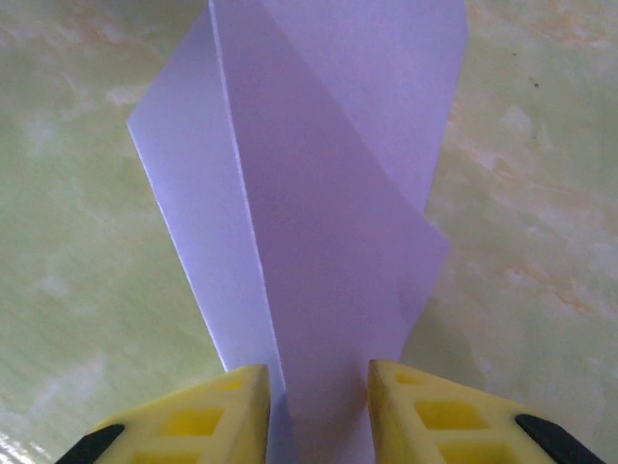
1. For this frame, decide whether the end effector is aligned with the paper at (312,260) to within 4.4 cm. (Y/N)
Y
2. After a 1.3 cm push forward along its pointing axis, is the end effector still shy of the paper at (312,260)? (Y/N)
Y
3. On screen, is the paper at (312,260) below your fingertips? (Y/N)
N
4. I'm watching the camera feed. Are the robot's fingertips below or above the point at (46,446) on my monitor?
above
